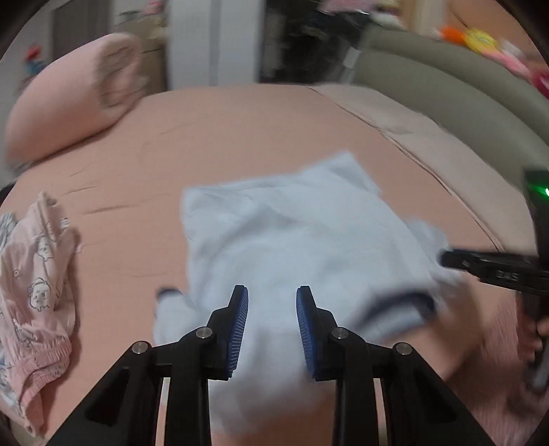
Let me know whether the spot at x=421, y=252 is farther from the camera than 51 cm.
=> no
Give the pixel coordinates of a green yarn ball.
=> not in the image
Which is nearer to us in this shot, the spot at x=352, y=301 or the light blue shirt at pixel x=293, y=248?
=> spot at x=352, y=301
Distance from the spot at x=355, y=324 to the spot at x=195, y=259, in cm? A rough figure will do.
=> 18
